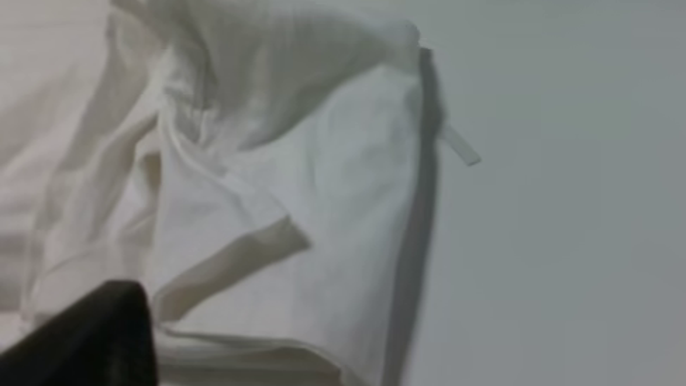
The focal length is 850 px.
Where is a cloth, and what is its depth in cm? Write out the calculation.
Location: (235, 172)
Edge pixels: (52, 176), (402, 238)
Apparent size = √((402 − 52)² + (238 − 176)²) = 355 px
Physical size ≈ 18.7 cm
Distance from the camera = focal length × physical size / apparent size = 850 × 18.7 / 355 = 44.8 cm
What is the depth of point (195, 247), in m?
0.362
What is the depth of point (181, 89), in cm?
45.1
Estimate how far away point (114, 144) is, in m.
0.445
